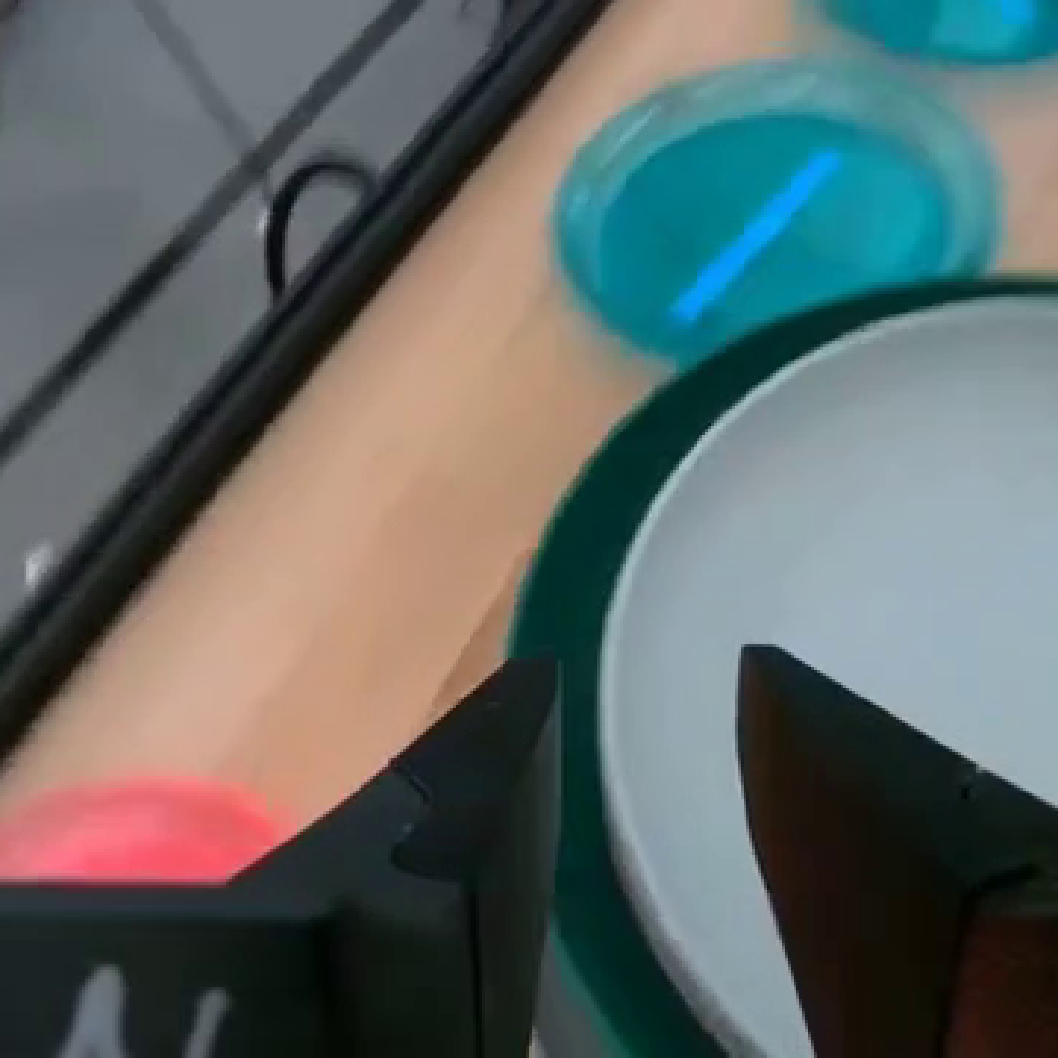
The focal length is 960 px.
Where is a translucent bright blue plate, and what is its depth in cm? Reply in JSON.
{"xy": [786, 189], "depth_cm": 36.2}
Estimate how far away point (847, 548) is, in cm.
24.8
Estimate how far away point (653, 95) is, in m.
0.389
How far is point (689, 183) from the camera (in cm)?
37.2
